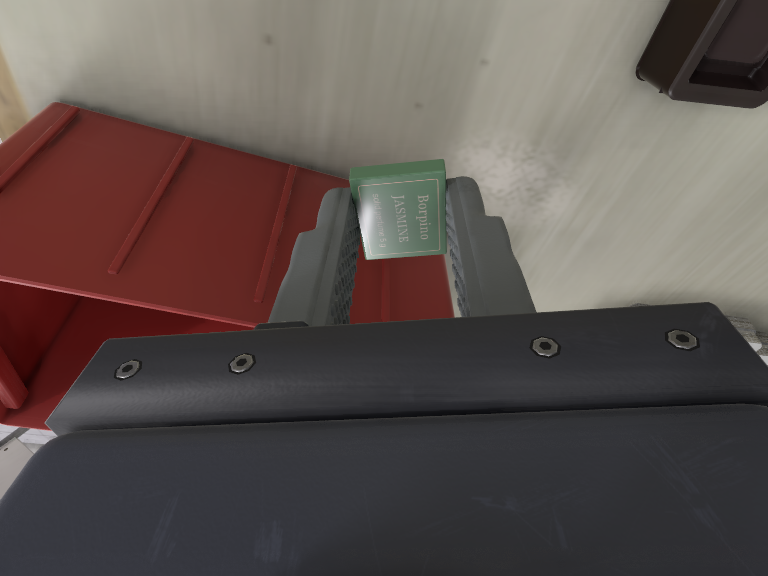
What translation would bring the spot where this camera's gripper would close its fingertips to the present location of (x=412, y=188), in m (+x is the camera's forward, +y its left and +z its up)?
(-0.013, -0.003, 0.004)

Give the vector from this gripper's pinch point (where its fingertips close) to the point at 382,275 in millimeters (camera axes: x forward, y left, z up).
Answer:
(64, 7, -23)

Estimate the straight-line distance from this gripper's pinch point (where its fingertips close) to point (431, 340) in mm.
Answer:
95

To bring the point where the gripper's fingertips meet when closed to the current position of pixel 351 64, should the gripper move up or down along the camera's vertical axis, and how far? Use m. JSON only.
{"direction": "up", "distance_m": 0.085}

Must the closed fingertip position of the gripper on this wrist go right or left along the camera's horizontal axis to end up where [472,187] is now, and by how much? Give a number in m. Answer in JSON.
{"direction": "right", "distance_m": 0.023}

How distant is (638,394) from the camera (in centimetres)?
6.2

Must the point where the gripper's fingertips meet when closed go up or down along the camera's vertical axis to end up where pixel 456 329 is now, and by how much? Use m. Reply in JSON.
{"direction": "down", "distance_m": 0.037}

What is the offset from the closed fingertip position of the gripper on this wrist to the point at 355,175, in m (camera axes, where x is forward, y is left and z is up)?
(-0.014, 0.016, 0.008)

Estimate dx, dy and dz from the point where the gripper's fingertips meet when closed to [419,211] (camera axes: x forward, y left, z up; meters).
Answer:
(-0.006, -0.006, -0.003)

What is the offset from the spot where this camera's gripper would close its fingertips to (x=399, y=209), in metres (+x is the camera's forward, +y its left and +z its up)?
(-0.007, 0.001, -0.002)

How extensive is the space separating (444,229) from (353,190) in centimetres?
3.7

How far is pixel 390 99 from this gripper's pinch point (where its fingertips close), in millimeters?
106

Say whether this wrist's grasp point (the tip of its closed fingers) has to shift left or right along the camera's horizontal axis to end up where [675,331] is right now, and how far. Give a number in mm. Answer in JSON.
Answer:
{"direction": "right", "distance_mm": 40}

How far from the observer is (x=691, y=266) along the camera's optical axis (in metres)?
0.332

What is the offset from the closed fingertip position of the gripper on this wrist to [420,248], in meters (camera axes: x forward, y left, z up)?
(0.007, -0.008, -0.014)

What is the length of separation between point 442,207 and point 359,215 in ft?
0.096

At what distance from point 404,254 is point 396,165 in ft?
0.120

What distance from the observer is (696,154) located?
0.261 m

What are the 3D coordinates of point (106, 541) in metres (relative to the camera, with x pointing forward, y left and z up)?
(0.053, 0.034, -0.031)

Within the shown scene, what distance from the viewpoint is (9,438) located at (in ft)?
3.456
